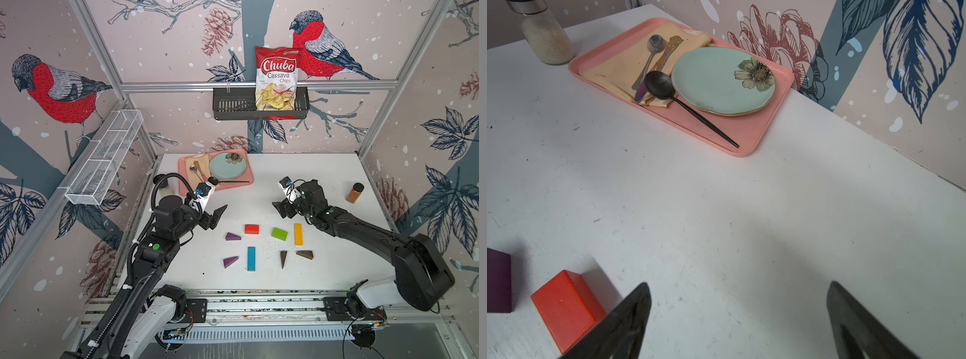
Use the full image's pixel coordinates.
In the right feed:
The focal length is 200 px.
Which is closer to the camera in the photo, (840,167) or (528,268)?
(528,268)

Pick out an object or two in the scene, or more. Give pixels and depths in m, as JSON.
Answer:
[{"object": "pink tray", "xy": [746, 151], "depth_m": 0.319}]

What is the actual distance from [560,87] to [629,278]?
1.131 ft

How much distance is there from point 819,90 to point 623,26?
48.2 cm

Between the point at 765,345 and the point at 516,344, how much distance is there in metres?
0.235

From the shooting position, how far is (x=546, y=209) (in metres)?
0.264

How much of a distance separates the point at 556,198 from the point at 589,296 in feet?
0.439

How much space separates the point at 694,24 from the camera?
53.8 cm

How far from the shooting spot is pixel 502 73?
1.251ft

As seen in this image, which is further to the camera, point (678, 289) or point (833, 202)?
point (833, 202)

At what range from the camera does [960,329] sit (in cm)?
21.9

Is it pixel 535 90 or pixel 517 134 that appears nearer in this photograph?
pixel 517 134

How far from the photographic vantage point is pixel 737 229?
0.264 m

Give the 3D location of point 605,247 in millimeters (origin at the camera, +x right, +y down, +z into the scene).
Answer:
(-138, 74, 244)

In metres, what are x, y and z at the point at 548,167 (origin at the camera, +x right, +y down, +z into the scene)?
(-0.243, -0.015, 0.293)

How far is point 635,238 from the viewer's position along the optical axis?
25.1 centimetres

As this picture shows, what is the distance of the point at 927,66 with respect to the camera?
29.5 centimetres

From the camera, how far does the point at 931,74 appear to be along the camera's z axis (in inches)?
11.67
